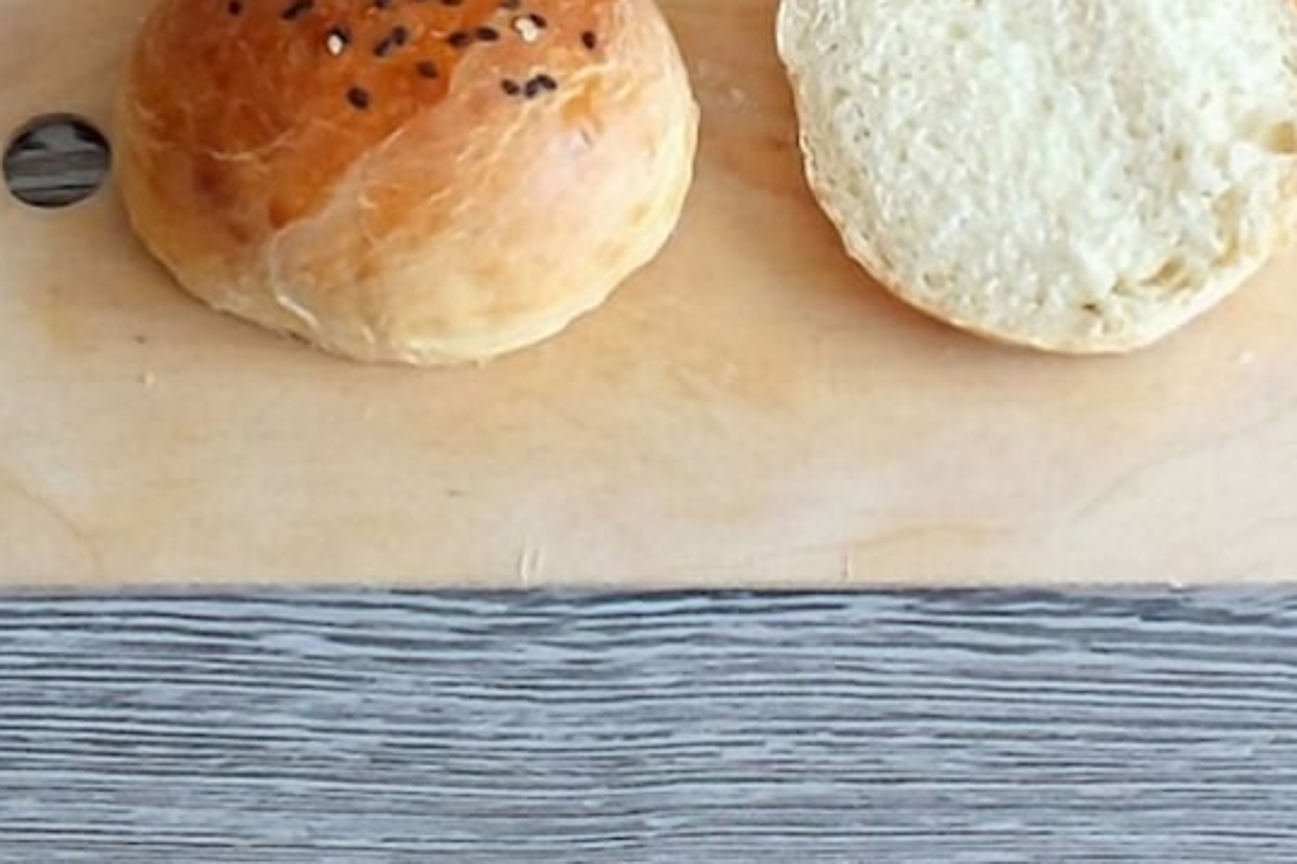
The estimated depth of the sliced bun bottom half from the camera is 59.9cm.
Seen from the camera, the wooden cutting board lies at a depth of 60.4cm.
The camera sees pixel column 874, row 232 at a depth of 59.4cm.
In this image, the depth of pixel column 595, row 83 is roughly 58.0cm.
